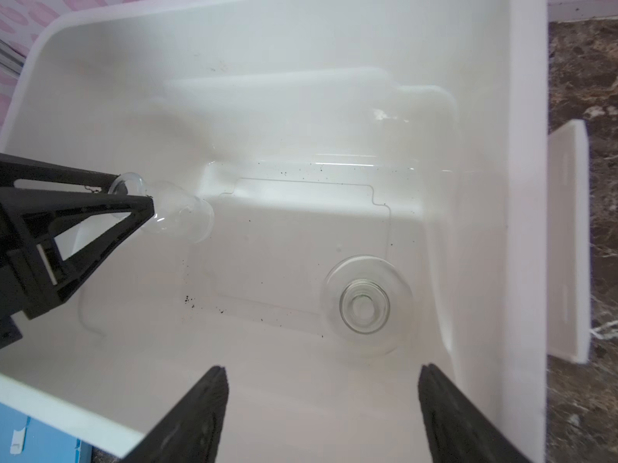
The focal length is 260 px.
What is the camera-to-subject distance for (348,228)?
280mm

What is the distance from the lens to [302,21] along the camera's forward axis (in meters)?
0.15

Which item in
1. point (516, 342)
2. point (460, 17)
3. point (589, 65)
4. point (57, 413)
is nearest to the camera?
point (516, 342)

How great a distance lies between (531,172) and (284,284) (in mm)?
237

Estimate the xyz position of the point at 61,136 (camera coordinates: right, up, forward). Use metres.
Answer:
(-0.203, 0.073, 0.223)

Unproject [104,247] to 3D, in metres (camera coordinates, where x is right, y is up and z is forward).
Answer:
(-0.136, -0.010, 0.179)

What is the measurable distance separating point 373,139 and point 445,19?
0.372ft

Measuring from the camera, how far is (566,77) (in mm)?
247

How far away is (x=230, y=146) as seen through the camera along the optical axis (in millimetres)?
309

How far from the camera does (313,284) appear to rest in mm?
280

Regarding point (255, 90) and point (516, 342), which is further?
point (255, 90)

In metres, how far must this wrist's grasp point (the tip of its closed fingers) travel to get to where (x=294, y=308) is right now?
0.19

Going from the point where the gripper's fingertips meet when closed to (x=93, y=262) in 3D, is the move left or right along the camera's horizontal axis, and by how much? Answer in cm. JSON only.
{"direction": "left", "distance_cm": 14.4}

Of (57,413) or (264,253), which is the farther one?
(264,253)

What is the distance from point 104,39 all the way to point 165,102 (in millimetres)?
56

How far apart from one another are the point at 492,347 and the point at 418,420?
12.5 cm

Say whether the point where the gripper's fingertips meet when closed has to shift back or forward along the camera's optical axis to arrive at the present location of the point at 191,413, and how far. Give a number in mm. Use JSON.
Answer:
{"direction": "back", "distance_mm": 22}

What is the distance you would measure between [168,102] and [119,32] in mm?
62

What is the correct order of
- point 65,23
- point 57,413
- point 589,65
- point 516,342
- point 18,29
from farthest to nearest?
1. point 18,29
2. point 589,65
3. point 65,23
4. point 57,413
5. point 516,342

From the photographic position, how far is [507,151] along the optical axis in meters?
0.10

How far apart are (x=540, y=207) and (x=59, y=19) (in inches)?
12.70

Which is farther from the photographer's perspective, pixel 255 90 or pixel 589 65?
pixel 589 65

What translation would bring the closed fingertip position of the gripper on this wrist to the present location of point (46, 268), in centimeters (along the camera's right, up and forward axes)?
(-14.6, 3.2, 5.4)

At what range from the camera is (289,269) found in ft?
0.95

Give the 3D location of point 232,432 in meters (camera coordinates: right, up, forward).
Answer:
(-0.044, -0.110, 0.153)

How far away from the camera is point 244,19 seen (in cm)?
15.3

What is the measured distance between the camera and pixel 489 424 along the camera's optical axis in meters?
0.06
